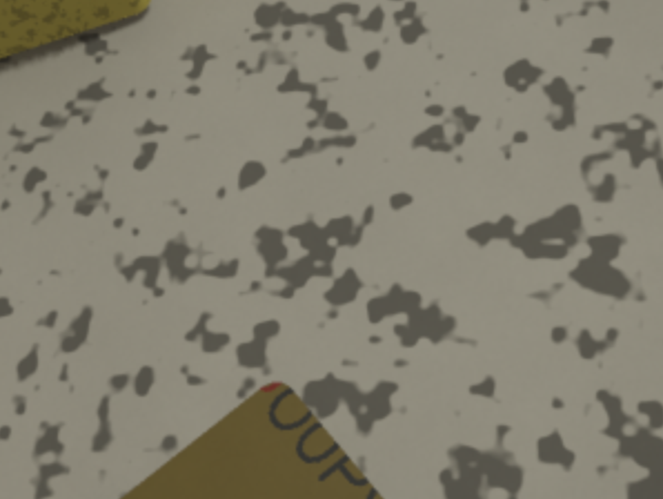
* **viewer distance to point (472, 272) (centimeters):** 15.3
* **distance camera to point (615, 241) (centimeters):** 15.2
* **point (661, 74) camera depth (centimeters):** 16.4
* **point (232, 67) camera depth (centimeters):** 18.0
